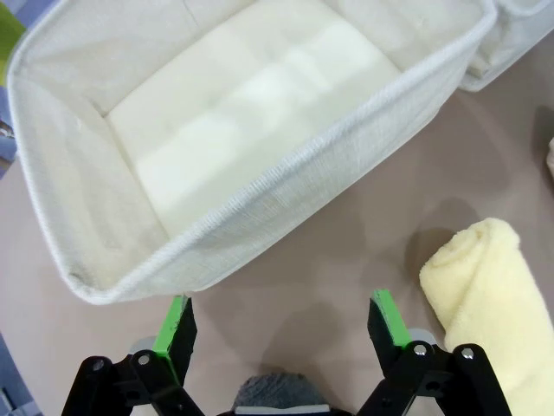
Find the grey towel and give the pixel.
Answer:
(277, 385)

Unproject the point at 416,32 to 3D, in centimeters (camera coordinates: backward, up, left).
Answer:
(-19.7, 13.9, -10.8)

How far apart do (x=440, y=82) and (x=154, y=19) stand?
9.34 inches

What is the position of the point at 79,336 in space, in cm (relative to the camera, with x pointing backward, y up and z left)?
(-26.9, -13.1, 20.9)

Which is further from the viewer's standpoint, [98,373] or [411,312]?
[411,312]

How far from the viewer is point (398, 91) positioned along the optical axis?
11.8cm

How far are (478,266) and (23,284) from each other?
0.456 m

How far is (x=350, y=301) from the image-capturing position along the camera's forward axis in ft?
0.793

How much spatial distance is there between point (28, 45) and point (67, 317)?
0.884 feet

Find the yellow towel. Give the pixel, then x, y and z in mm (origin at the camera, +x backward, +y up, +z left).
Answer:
(485, 304), at (-168, -60, -137)

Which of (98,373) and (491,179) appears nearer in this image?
(98,373)

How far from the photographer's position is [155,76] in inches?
11.21

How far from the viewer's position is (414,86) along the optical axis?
0.122 m

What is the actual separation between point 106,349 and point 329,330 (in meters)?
0.220

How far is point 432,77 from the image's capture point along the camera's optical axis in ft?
0.416

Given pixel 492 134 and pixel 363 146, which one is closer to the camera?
pixel 363 146

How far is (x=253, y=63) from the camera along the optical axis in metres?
0.272

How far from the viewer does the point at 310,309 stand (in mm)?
245

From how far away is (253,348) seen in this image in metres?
0.247
